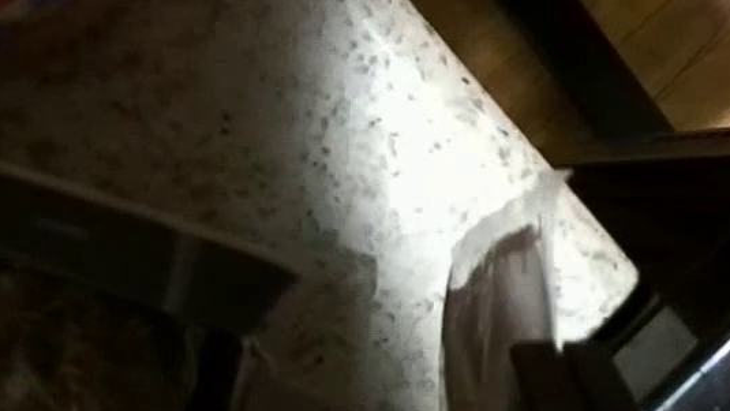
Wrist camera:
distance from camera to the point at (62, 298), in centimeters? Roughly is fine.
It's about 26 cm away.
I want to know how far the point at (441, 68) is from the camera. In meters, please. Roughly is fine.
I'd estimate 0.29 m.
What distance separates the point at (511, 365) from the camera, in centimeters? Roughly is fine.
Roughly 16 cm from the viewpoint.
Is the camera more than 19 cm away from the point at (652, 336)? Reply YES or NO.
YES.
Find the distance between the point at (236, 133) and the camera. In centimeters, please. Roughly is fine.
Maybe 28 cm.
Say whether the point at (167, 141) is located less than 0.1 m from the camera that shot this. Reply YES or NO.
NO.
